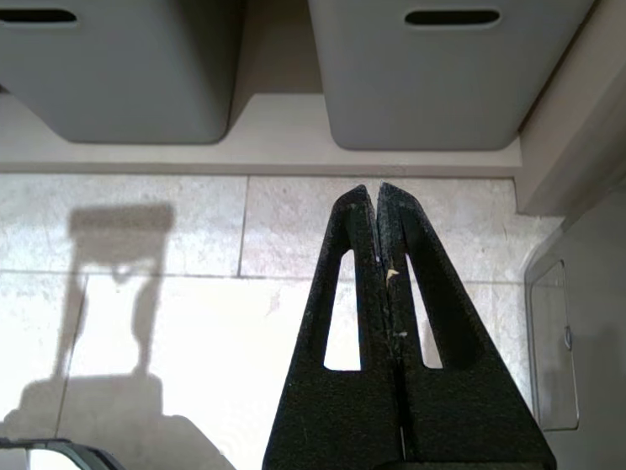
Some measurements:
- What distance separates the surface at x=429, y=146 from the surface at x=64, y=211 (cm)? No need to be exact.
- about 48 centimetres
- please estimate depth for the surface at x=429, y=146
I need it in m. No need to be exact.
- about 0.66 metres
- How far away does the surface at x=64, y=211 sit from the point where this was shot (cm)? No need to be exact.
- about 74 centimetres
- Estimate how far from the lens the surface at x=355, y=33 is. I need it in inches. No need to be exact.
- about 19 inches
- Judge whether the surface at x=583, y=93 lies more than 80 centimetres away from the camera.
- nope
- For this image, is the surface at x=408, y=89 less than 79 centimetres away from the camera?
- yep
